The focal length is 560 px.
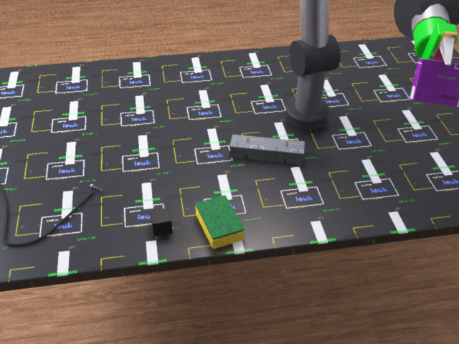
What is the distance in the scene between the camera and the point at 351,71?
166.2 cm

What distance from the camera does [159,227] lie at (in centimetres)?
116.3

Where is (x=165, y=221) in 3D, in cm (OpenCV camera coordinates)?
(-13.4, 10.2, 115.8)

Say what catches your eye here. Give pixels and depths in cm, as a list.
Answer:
- sponge (219, 221): 116.4 cm
- block (161, 221): 115.6 cm

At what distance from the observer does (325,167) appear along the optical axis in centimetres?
134.5

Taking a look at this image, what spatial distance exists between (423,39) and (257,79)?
0.69 meters

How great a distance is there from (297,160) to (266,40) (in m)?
1.82

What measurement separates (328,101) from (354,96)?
0.08 meters

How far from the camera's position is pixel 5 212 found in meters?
1.22

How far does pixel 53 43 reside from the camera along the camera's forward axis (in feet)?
9.80

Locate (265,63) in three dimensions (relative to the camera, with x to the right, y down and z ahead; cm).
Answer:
(10.8, -33.0, 169.0)

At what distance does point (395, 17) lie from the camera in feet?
3.63

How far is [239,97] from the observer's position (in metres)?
1.56

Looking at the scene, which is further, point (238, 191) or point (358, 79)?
point (358, 79)

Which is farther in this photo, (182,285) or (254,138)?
(182,285)

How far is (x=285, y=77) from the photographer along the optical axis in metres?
1.64

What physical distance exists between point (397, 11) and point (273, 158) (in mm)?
444

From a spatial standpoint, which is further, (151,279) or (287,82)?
(151,279)
